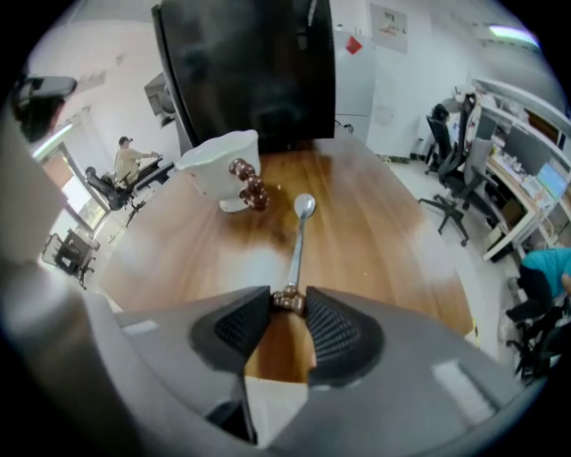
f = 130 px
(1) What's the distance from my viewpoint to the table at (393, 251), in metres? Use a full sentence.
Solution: The distance between the lens and the table at (393, 251) is 0.122 m.
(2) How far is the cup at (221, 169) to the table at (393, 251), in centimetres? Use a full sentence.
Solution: Measured in 3D, the distance from the cup at (221, 169) to the table at (393, 251) is 20.8 cm.
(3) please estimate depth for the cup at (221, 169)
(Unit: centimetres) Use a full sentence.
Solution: The cup at (221, 169) lies at roughly 13.1 cm from the camera.
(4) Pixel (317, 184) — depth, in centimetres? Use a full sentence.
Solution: Seen from the camera, pixel (317, 184) lies at a depth of 20.6 cm.
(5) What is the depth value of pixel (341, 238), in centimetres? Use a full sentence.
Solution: The depth of pixel (341, 238) is 14.1 cm.
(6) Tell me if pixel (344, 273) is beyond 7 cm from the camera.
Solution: yes
